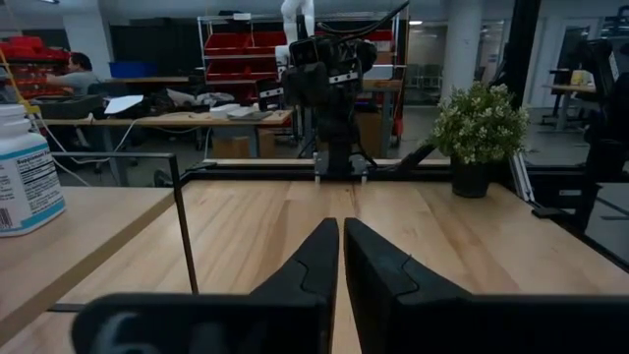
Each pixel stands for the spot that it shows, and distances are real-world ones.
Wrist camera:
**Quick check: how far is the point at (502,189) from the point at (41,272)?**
Around 0.76 m

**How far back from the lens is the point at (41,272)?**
Around 0.18 m

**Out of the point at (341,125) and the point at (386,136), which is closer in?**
The point at (341,125)

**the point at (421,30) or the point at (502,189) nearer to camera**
The point at (502,189)

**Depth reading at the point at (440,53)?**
Around 4.93 m

